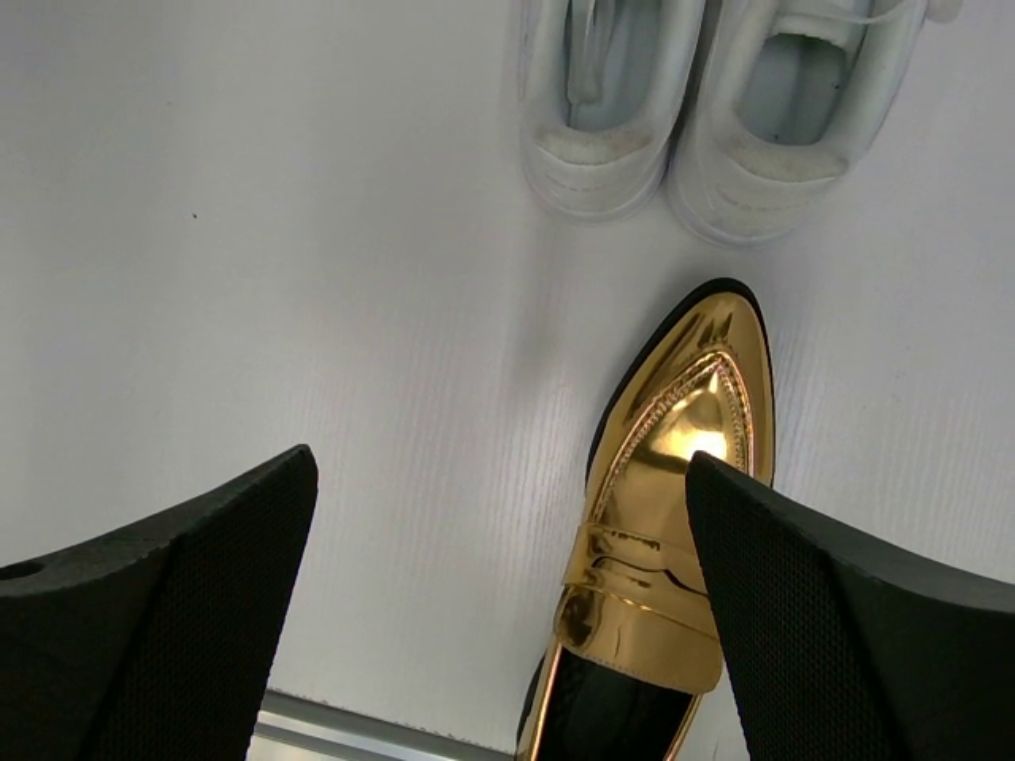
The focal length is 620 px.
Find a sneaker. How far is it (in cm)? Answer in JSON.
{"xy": [605, 62], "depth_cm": 29.4}
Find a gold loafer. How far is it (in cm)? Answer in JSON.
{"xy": [628, 666], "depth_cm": 26.0}
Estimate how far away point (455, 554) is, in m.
0.368
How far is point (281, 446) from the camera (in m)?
0.380
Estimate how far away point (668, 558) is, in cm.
27.9
